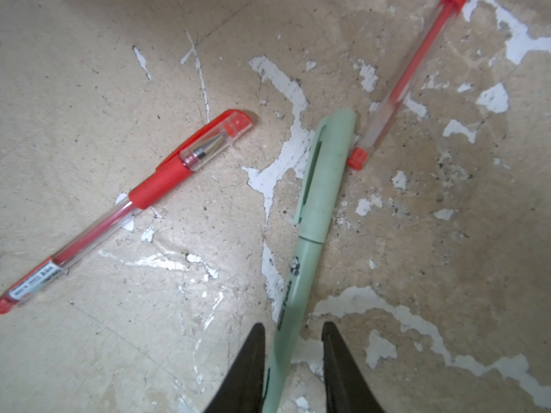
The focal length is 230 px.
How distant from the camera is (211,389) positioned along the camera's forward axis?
0.382 ft

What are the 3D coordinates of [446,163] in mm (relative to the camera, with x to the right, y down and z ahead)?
(83, -19, 107)

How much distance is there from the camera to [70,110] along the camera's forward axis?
0.412 ft

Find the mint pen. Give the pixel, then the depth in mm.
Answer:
(304, 257), 102 mm

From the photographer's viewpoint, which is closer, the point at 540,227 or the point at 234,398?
the point at 234,398

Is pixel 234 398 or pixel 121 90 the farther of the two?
pixel 121 90

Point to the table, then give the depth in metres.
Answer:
[70, 89], 0.126 metres

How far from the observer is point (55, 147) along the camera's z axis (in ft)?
0.41

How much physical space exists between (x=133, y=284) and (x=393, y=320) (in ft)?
0.42

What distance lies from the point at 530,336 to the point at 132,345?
0.629ft

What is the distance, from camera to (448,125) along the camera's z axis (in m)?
0.11

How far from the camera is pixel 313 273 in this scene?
0.344ft

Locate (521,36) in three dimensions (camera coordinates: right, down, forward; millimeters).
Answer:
(120, -78, 104)

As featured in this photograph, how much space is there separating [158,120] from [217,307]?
0.09m

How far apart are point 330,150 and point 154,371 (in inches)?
5.14

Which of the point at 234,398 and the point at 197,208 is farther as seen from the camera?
the point at 197,208

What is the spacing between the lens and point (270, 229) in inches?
4.51

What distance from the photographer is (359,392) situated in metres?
0.06

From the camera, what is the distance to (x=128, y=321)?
0.397ft
